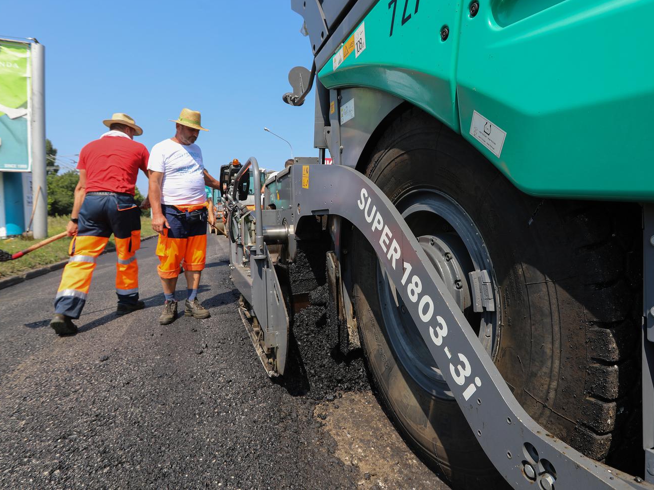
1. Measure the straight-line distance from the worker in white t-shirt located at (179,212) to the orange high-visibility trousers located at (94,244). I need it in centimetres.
67.7 centimetres
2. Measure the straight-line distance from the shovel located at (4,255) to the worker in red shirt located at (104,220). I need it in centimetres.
133.9 centimetres
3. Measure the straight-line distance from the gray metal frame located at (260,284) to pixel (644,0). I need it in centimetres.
211.4 centimetres
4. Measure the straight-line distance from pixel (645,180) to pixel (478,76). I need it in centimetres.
55.9 centimetres
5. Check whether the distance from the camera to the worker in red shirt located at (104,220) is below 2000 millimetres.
no
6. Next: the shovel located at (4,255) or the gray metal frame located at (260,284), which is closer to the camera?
the gray metal frame
